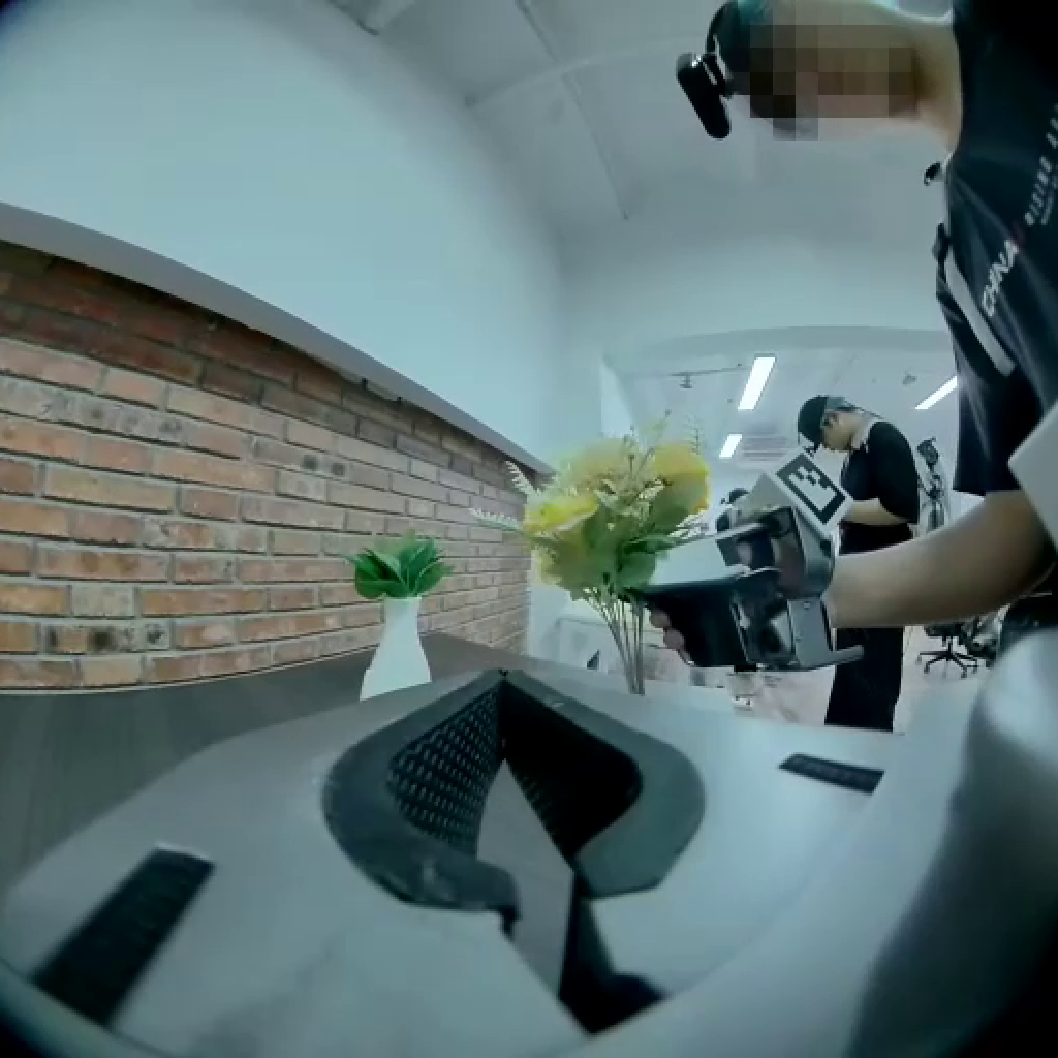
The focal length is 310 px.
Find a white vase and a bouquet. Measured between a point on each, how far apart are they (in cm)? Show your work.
White vase: at (397, 666), depth: about 43.6 cm
Bouquet: at (623, 501), depth: about 19.0 cm
Offset across the image: about 33.2 cm
Depth offset = 43.6 - 19.0 = 24.6 cm
Distance = sqrt(offset across the image^2 + depth offset^2) = sqrt(33.2^2 + 24.6^2) = 41.3 cm
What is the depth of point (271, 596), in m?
0.538
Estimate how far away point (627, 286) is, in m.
1.479
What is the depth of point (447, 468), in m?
1.014
